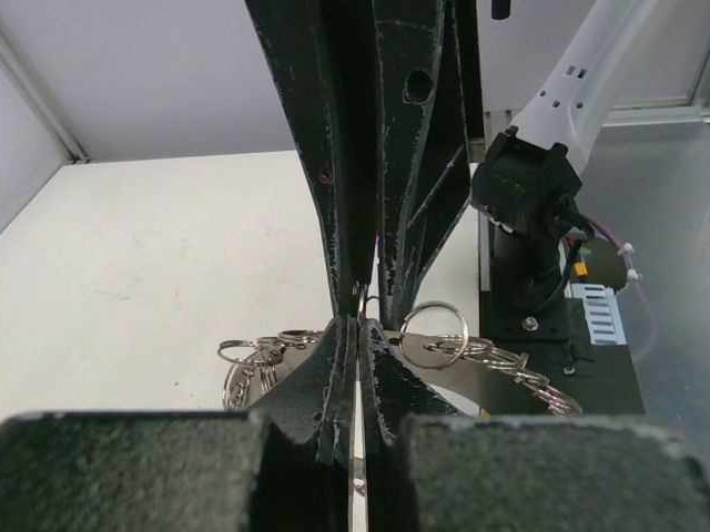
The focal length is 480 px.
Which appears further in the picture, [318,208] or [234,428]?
[318,208]

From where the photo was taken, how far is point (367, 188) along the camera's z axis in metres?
0.163

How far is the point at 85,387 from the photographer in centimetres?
49.7

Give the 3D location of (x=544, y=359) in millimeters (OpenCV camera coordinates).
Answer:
(169, 84, 425)

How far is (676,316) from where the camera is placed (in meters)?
0.434

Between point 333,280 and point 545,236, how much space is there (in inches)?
12.22

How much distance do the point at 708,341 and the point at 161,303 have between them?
55.5cm

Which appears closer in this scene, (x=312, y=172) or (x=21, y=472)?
(x=21, y=472)

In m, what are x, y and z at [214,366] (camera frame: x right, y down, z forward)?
(-0.141, 0.101, 0.486)

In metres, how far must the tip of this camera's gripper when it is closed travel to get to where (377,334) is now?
0.026

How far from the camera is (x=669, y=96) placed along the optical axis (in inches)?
24.85

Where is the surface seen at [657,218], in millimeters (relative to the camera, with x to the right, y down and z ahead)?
(331, -52, 518)

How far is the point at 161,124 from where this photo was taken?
76.3 cm

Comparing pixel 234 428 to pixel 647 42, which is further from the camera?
pixel 647 42

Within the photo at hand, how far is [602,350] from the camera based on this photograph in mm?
422

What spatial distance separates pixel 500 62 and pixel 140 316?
555mm

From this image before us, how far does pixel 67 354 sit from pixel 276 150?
418 mm

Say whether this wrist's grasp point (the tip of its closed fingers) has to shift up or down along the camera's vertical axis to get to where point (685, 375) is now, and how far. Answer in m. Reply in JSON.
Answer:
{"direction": "down", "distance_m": 0.072}

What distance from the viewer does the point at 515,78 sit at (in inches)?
25.57

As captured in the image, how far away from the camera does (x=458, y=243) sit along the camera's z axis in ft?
1.784

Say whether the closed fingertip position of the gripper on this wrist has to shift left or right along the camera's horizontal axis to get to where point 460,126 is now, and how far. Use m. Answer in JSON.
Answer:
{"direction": "right", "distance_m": 0.038}

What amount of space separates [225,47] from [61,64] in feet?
0.855

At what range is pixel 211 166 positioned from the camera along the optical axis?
743 millimetres

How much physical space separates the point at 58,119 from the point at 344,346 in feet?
2.810

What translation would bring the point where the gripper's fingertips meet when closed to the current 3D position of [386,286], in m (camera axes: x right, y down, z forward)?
(0.009, -0.013, 0.004)

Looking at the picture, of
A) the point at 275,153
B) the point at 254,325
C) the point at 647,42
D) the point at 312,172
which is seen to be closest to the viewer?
the point at 312,172

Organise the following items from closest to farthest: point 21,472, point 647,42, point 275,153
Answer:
point 21,472 < point 647,42 < point 275,153
